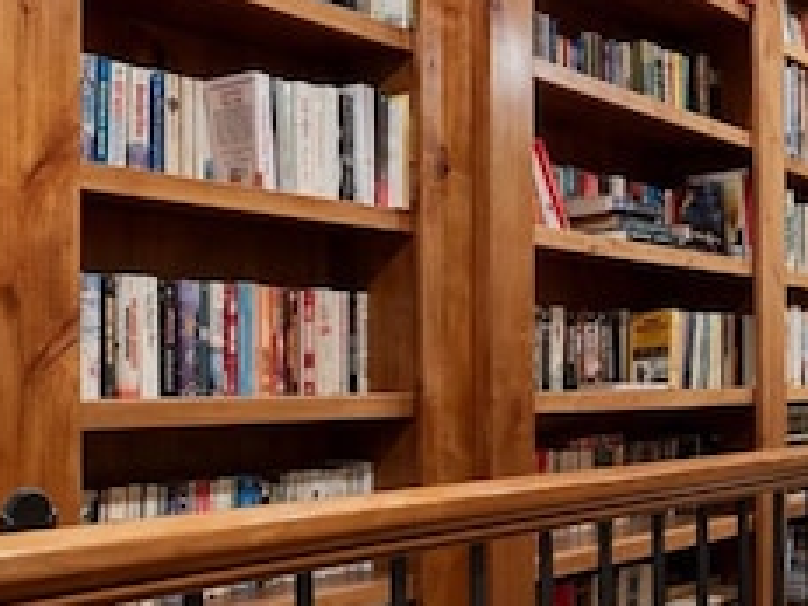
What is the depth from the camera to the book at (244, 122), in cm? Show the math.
Edges: (236, 73), (244, 186)
Physical size parallel to the image plane ≈ 17.4 cm
Apparent size = sqrt((244 - 236)^2 + (186 - 73)^2) = 113 px
Focal length ≈ 1110 px
Depth = focal length * physical size / apparent size = 1110 * 17.4 / 113 = 170.9 cm
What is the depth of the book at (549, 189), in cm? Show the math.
Edges: (538, 139), (556, 229)
Physical size parallel to the image plane ≈ 19.2 cm
Apparent size = sqrt((556 - 538)^2 + (229 - 139)^2) = 92 px
Depth = focal length * physical size / apparent size = 1110 * 19.2 / 92 = 231.7 cm
